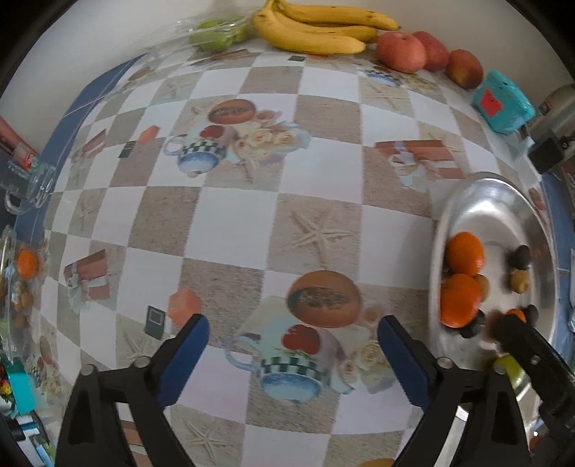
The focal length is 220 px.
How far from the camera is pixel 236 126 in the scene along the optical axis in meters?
0.198

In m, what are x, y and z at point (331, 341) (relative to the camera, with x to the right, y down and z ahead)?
(0.031, 0.075, 0.139)

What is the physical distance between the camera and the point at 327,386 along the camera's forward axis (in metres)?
0.128

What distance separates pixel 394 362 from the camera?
0.074 metres

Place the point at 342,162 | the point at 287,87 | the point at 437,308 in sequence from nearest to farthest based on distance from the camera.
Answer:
the point at 437,308 < the point at 342,162 < the point at 287,87

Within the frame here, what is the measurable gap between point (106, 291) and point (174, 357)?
0.531ft

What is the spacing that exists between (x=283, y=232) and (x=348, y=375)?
0.382ft

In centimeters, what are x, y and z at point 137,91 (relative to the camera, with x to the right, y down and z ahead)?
(-23.4, -23.1, 23.6)

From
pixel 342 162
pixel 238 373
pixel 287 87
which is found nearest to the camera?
pixel 238 373

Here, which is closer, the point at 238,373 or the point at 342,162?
the point at 238,373

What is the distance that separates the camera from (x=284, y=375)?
0.433 ft

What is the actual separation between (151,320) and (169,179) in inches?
5.03

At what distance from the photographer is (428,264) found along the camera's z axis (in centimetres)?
15.2

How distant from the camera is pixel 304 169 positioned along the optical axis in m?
0.180

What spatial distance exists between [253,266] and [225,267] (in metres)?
0.021

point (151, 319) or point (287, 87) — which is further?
point (287, 87)

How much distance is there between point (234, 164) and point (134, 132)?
163 millimetres

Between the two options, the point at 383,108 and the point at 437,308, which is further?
the point at 383,108

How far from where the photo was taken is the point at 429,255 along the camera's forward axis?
0.154 meters

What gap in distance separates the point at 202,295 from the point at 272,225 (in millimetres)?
74

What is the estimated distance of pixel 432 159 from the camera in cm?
18.0

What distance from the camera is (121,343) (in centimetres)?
14.0

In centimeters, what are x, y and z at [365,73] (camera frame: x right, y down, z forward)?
(9.9, -21.2, 22.0)
